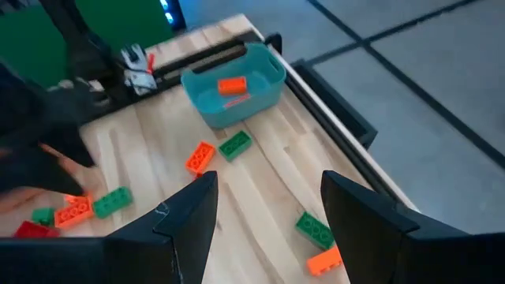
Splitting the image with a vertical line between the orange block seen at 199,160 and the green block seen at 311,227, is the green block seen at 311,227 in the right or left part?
right
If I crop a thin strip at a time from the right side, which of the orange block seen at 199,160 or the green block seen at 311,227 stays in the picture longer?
the orange block
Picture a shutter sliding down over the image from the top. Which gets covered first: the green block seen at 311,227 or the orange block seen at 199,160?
the orange block
